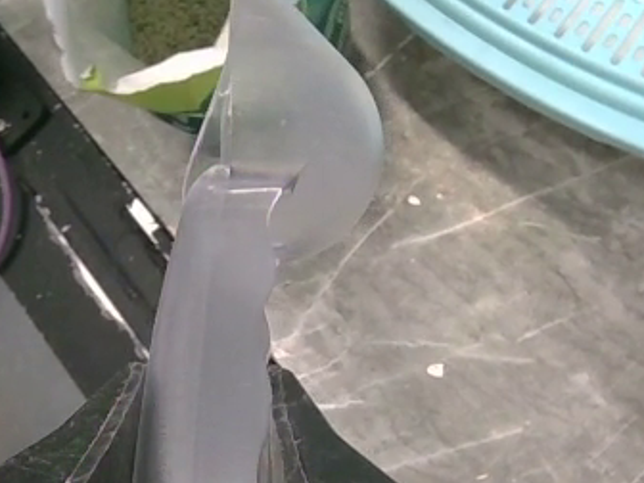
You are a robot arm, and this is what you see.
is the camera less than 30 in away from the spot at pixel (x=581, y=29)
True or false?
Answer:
True
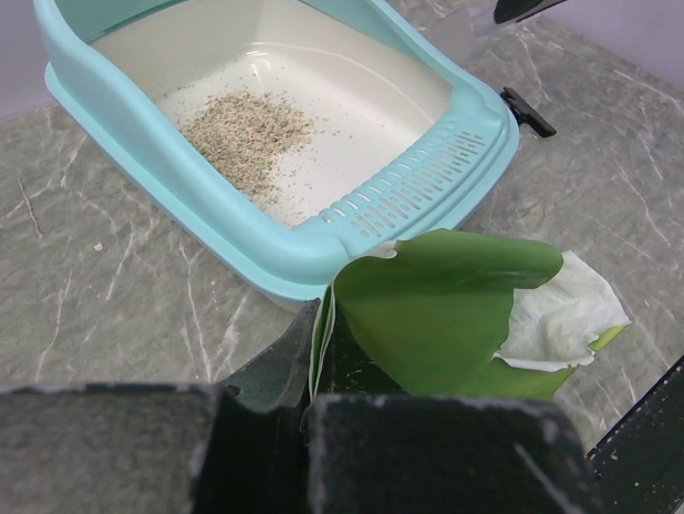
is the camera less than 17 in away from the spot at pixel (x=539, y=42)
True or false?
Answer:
False
